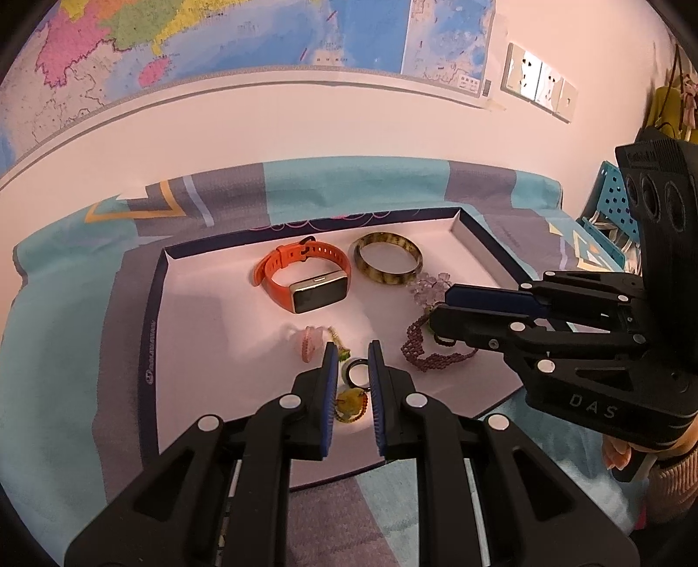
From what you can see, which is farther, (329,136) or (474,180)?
(474,180)

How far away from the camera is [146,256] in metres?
0.21

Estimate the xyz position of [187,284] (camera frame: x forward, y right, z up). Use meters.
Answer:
(0.194, -0.136, -0.002)

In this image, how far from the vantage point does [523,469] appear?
49mm

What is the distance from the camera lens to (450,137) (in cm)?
32.9

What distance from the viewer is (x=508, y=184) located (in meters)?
0.40

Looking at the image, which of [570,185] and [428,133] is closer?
[428,133]

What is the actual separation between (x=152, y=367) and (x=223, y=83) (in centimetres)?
26.5

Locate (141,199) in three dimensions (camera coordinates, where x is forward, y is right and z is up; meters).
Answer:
(0.223, -0.237, 0.093)

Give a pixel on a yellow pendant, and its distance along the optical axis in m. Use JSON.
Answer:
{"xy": [351, 404], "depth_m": 0.139}

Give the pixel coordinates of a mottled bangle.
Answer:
[387, 277]

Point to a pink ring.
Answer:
[312,343]

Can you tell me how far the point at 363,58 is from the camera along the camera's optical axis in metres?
0.22

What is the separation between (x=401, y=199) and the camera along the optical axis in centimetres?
34.6

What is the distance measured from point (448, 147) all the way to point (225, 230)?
12.68 inches

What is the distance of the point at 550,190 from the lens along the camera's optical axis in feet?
1.46

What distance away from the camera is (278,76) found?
21.2cm

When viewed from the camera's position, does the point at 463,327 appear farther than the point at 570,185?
No

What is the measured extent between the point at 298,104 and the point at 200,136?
0.370 ft

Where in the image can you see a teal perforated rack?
(611, 205)

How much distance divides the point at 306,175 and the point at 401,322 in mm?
199

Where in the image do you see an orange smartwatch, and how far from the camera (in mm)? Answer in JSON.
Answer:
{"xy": [306, 281], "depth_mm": 178}

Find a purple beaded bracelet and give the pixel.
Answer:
(419, 351)
